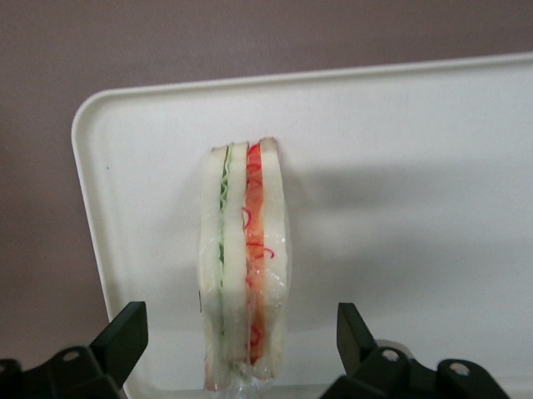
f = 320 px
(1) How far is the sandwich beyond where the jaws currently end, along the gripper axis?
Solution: 0.6 centimetres
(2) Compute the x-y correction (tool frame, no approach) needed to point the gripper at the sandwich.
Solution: left: 0.0 centimetres and up: 1.9 centimetres
